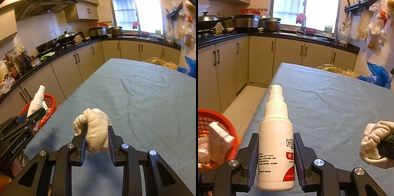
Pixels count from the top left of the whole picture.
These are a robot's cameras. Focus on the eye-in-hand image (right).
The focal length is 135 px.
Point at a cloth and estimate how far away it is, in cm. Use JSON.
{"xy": [370, 145], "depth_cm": 11.9}
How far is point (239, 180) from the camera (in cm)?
6.9
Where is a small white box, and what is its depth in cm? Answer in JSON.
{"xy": [219, 142], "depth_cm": 19.6}
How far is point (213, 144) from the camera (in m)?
0.204
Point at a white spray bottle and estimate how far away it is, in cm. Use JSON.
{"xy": [276, 149], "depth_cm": 9.6}
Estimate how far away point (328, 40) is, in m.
1.701
